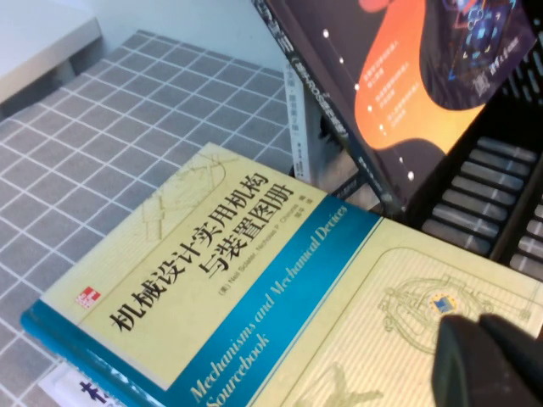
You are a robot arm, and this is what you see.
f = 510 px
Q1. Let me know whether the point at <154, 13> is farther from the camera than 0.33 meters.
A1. Yes

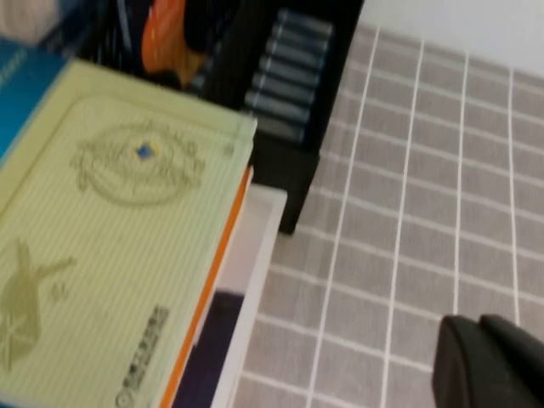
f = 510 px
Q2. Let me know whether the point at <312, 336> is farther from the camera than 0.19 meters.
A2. Yes

